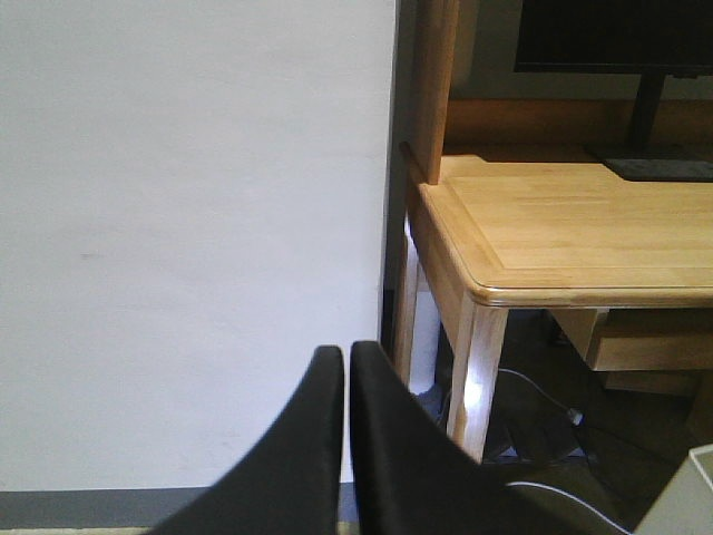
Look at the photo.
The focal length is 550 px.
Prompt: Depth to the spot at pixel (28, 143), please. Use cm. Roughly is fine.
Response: 75 centimeters.

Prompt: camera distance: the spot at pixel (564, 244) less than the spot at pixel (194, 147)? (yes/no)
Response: Yes.

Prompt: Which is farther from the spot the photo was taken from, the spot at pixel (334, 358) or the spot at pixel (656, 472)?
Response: The spot at pixel (656, 472).

